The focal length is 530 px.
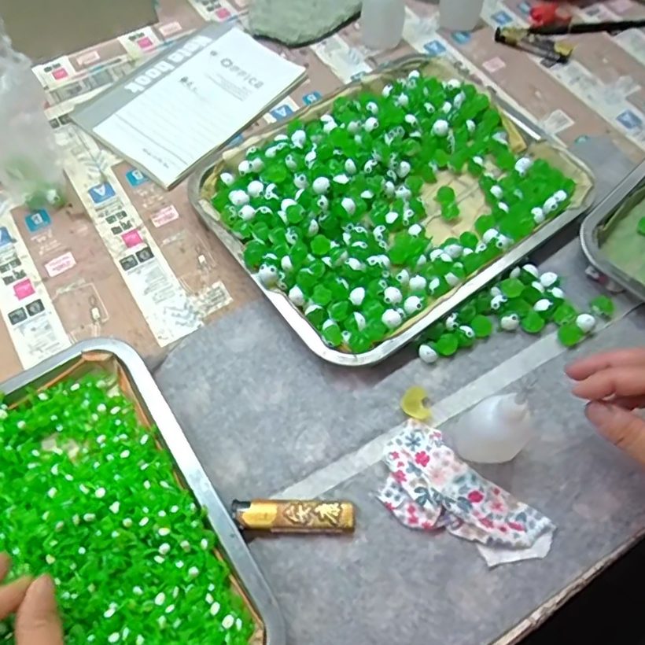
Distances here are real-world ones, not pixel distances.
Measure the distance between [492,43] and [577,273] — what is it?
28.4 centimetres

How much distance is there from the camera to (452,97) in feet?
1.658

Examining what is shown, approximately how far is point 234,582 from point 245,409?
11.6cm

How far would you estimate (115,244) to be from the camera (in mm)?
457

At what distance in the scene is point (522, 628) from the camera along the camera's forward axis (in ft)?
1.065

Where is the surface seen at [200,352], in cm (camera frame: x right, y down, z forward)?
(-9.4, 2.3, 41.1)

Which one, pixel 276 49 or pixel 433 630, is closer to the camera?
pixel 433 630

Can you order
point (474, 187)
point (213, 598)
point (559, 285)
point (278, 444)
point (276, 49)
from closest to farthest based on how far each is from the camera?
point (213, 598) < point (278, 444) < point (559, 285) < point (474, 187) < point (276, 49)

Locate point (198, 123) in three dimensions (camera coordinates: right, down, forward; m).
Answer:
(-0.119, -0.191, 0.509)

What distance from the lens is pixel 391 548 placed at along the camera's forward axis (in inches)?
13.60

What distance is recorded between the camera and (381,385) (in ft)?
1.307

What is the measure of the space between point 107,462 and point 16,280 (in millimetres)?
187

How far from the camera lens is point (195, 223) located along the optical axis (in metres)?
0.467

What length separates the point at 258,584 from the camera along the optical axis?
319mm

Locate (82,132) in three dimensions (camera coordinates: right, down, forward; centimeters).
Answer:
(-23.1, -18.3, 51.1)

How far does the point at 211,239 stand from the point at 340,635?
0.315m

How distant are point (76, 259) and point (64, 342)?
0.257 feet

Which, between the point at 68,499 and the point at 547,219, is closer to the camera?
the point at 68,499

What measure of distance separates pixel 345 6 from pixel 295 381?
0.421 metres

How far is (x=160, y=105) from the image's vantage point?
1.687 ft

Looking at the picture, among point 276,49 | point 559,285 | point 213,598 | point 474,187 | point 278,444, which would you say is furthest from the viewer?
point 276,49

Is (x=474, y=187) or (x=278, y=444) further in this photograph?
(x=474, y=187)

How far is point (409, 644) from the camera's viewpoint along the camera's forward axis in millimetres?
319
